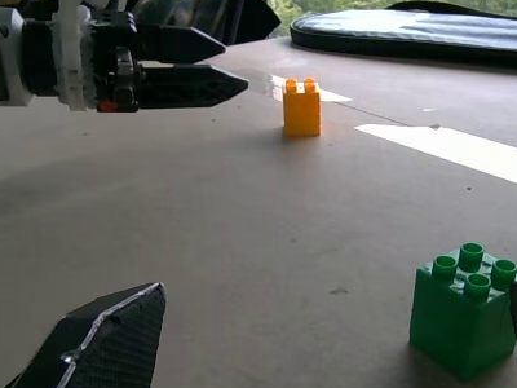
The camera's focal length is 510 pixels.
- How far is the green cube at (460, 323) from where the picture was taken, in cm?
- 18.6 cm.
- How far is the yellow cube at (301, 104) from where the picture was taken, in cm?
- 41.4 cm.
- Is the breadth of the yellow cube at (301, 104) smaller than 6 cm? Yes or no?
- Yes.
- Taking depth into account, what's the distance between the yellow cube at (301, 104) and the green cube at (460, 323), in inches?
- 10.7 in.
